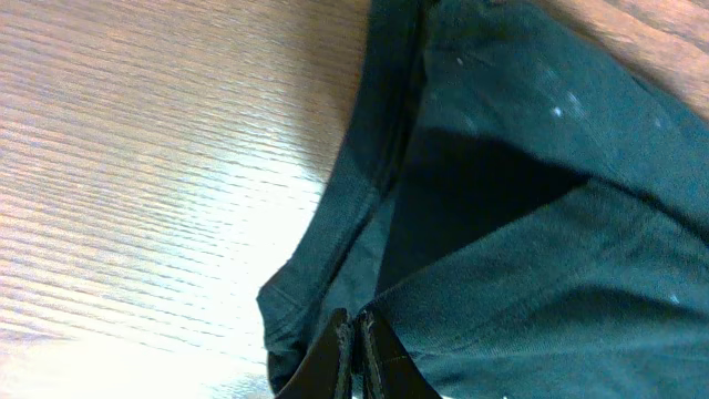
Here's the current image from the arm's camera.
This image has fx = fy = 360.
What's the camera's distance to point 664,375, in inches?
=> 8 in
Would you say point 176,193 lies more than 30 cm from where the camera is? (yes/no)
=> no
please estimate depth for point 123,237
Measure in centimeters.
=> 17 cm
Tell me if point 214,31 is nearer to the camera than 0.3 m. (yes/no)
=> yes
